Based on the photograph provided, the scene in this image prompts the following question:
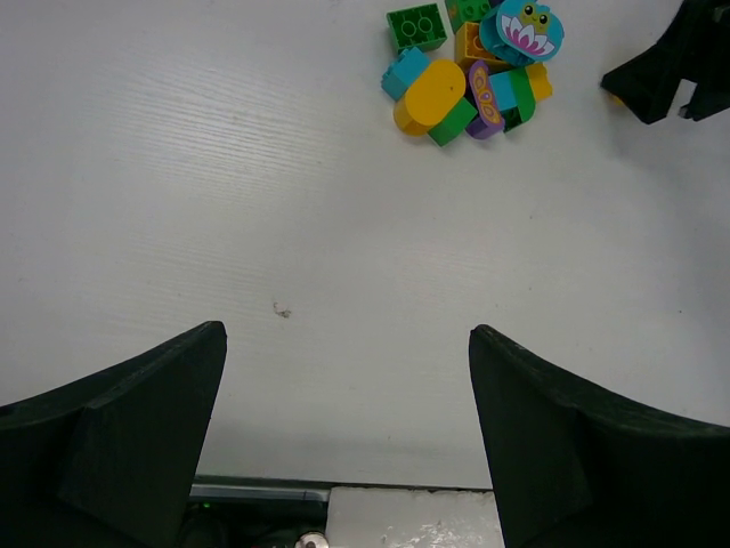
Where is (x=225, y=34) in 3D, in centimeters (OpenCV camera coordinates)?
(-10.9, -19.8, 35.6)

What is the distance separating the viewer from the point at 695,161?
471 millimetres

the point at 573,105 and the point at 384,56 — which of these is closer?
the point at 384,56

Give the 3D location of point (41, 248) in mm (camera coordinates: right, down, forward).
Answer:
(-237, -24, 327)

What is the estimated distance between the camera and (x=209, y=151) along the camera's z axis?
35.5cm

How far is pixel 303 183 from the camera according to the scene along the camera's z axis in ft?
1.223

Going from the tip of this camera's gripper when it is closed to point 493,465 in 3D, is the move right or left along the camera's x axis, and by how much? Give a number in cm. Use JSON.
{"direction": "right", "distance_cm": 4.2}

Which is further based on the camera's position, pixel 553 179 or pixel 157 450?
pixel 553 179

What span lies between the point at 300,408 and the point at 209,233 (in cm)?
16.2

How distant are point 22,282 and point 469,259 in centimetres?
36.0

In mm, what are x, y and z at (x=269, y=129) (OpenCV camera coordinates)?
(-74, -124, 365)

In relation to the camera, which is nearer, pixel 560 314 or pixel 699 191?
pixel 560 314

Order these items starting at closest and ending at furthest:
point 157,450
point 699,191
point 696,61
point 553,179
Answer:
point 157,450 < point 696,61 < point 553,179 < point 699,191

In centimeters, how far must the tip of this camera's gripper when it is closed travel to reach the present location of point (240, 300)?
23.1

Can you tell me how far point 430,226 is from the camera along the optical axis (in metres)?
0.400

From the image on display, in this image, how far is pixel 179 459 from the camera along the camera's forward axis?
0.113 m

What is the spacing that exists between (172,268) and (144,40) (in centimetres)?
17.8

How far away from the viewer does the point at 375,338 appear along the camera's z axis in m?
0.389

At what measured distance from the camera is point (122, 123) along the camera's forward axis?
0.339m

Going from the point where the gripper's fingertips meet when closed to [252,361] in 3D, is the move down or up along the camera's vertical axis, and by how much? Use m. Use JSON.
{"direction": "down", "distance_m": 0.049}

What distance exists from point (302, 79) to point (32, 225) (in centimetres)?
23.7

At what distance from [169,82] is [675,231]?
50.9 cm

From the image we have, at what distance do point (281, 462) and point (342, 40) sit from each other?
0.361m

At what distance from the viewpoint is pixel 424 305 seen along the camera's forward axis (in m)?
0.400

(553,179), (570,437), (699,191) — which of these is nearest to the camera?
(570,437)

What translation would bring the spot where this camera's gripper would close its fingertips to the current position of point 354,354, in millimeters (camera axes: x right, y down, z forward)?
(0, 46, 235)

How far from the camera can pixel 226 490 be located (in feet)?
1.194
